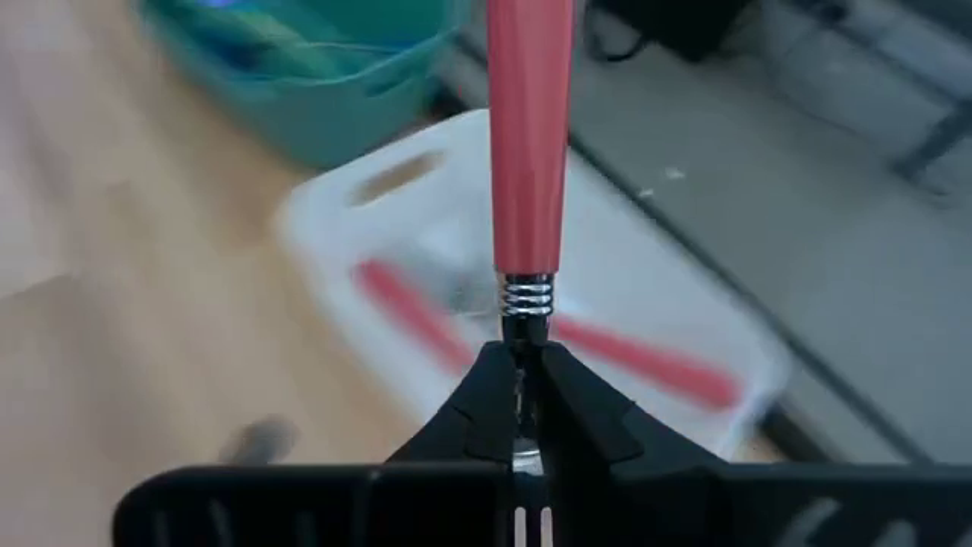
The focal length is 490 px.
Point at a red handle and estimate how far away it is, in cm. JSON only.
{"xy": [529, 91], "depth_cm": 8.8}
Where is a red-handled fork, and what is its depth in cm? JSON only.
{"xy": [529, 137], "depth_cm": 8.9}
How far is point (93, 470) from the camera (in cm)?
21.1
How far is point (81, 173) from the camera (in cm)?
28.9
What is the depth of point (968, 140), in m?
2.144
